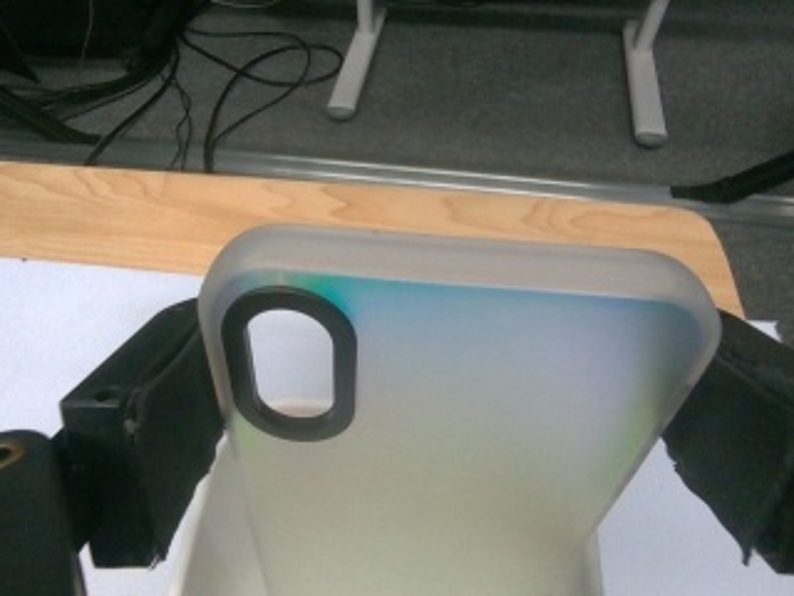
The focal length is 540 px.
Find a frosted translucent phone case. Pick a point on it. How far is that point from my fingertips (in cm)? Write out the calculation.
Where the fingertips would meet: pixel (423, 328), depth ≈ 11.2 cm
Frosted translucent phone case: pixel (534, 346), depth ≈ 7.1 cm
Ahead = object depth - fingertip depth = 7.1 - 11.2 = -4.1 cm
Right of the fingertips ≈ 1.1 cm
Down from the fingertips ≈ 0.0 cm
Total distance = √(ahead² + right² + down²) = √((-4.1)² + 1.1² + 0.0²) = 4.2 cm
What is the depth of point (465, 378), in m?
0.074
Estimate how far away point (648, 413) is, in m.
0.076
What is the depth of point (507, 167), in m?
1.271
